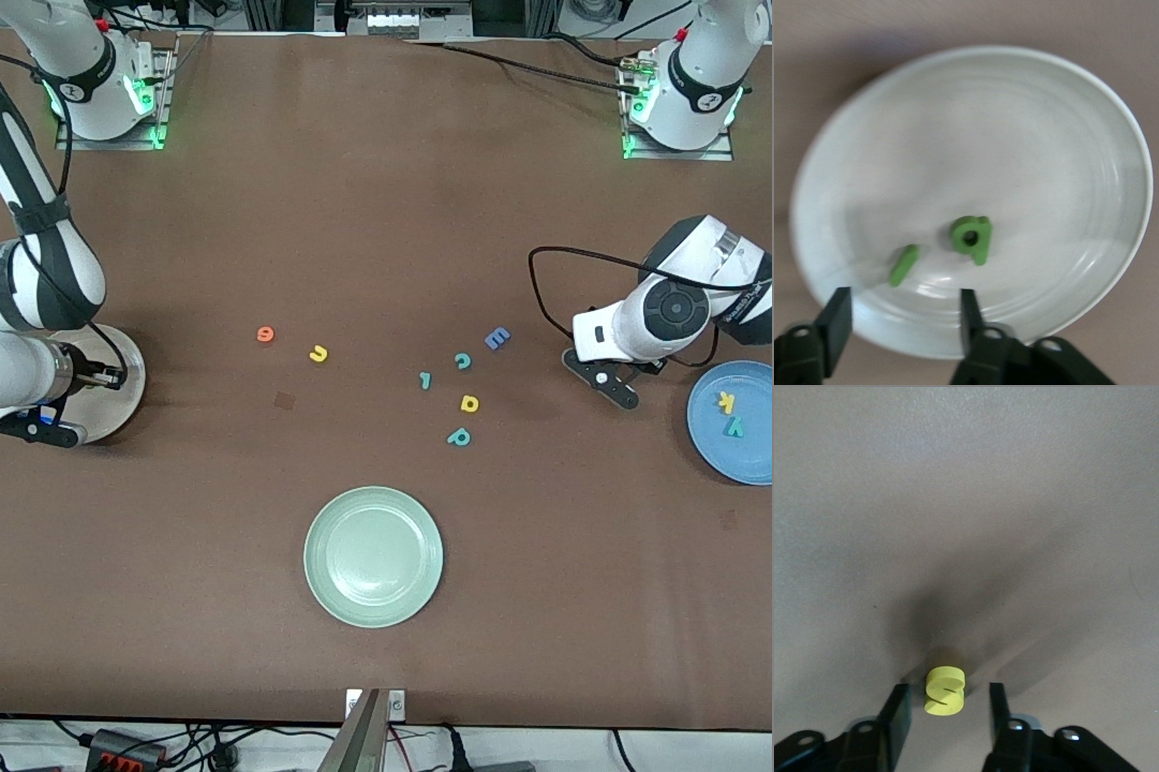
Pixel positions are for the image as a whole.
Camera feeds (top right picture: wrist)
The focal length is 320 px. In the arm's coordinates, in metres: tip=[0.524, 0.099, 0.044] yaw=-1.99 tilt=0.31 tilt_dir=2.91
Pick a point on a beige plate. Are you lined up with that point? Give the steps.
Beige plate: at (1058, 138)
Where the gripper would land: (906, 257)
Offset right in the picture: about 0.087 m
Offset up in the picture: about 0.075 m
Picture right, in the arm's axes = (cos(yaw), sin(yaw)) = (cos(-1.99), sin(-1.99)) = (-0.407, -0.913)
Picture up, in the arm's axes = (-sin(yaw), cos(yaw)) = (0.913, -0.407)
Move = offset right * picture right + offset up * picture up = 0.087 * (-0.407, -0.913) + 0.075 * (0.913, -0.407) = (0.033, -0.110) m
Target = tip + move = (0.524, 0.099) + (0.033, -0.110) = (0.557, -0.011) m
Length of the move = sqrt(0.033^2 + (-0.110)^2) = 0.115 m
Lined up (within 0.02 m)? 0.115 >= 0.02, so no
